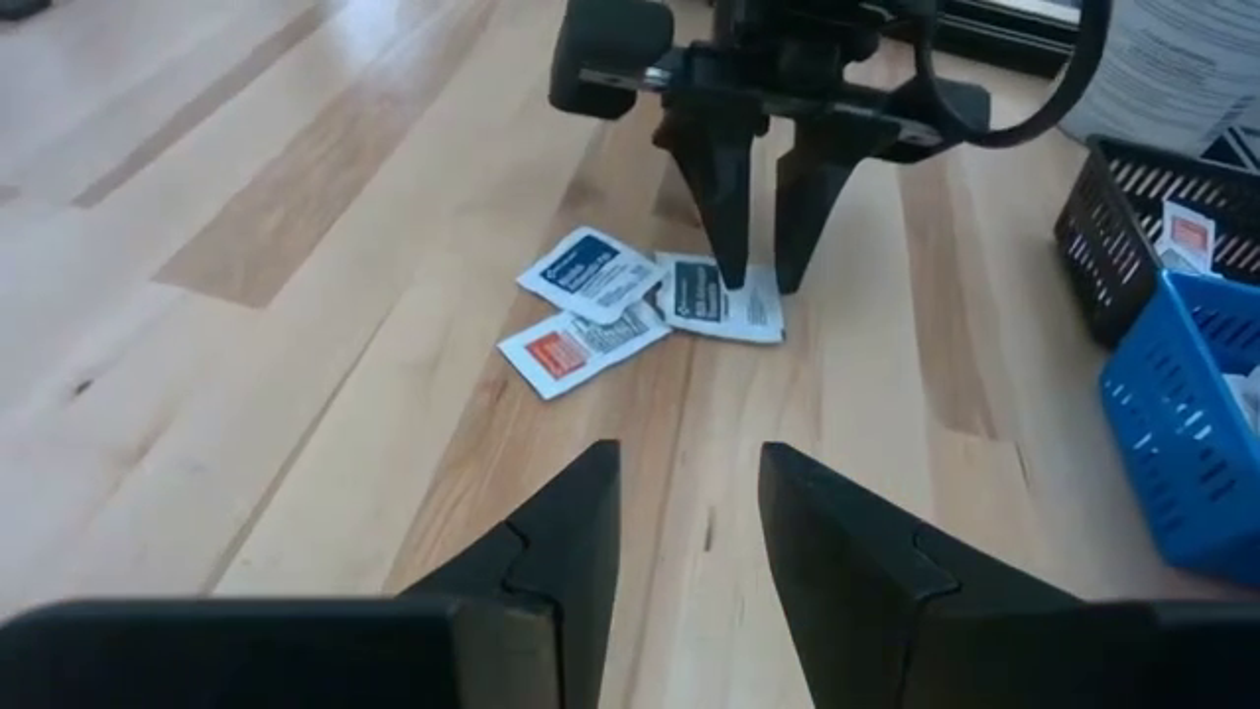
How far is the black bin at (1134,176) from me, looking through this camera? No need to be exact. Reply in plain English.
Close to 33 centimeters.
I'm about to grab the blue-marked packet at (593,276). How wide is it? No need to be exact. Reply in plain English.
Approximately 5 centimeters.
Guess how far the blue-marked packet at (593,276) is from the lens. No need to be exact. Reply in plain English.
28 centimeters or so.
